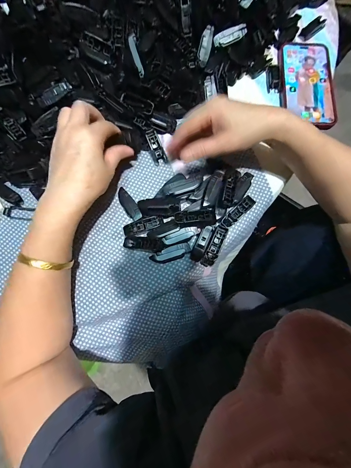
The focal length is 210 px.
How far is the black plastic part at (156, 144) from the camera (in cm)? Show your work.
Edges: (152, 128), (165, 163)
Physical size ≈ 5.5 cm
Size in pixels = √((165 - 152)² + (163 - 128)²) = 37 px
Distance from the camera = focal length · physical size / size in pixels = 210 · 5.5 / 37 = 31.2 cm
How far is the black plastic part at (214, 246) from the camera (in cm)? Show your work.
Edges: (223, 226), (205, 267)
Physical size ≈ 5.9 cm
Size in pixels = √((223 - 205)² + (267 - 226)²) = 45 px
Distance from the camera = focal length · physical size / size in pixels = 210 · 5.9 / 45 = 27.5 cm
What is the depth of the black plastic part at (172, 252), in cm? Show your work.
Edges: (150, 260), (190, 246)
Physical size ≈ 5.6 cm
Size in pixels = √((190 - 150)² + (260 - 246)²) = 42 px
Distance from the camera = focal length · physical size / size in pixels = 210 · 5.6 / 42 = 28.0 cm
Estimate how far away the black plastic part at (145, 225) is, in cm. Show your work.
Edges: (124, 235), (161, 218)
Physical size ≈ 5.6 cm
Size in pixels = √((161 - 124)² + (235 - 218)²) = 41 px
Distance from the camera = focal length · physical size / size in pixels = 210 · 5.6 / 41 = 28.7 cm
